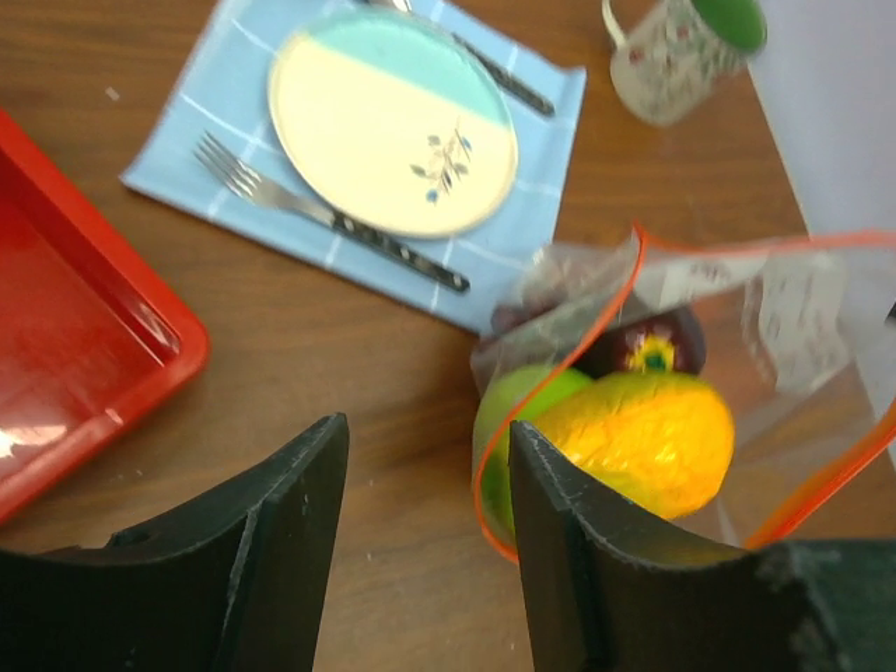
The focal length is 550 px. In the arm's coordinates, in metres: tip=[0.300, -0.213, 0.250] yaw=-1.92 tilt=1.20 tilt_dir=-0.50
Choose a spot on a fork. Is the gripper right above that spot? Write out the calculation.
Fork: at (238, 175)
Going straight down, the gripper lands at: (305, 486)
Gap right in the image: about -0.067 m
Gap up in the image: about 0.209 m
Image right, in the arm's axes = (cos(yaw), sin(yaw)) = (cos(-1.92), sin(-1.92)) = (-0.342, -0.940)
Image up, in the arm's axes = (-sin(yaw), cos(yaw)) = (0.940, -0.342)
Move = gap right * image right + gap up * image up = -0.067 * (-0.342, -0.940) + 0.209 * (0.940, -0.342) = (0.219, -0.008) m
New position = tip + move = (0.300, -0.213) + (0.219, -0.008) = (0.519, -0.221) m
Distance to move = sqrt(0.219^2 + (-0.008)^2) = 0.219 m
Lined up (within 0.02 m)? 0.219 >= 0.02, so no
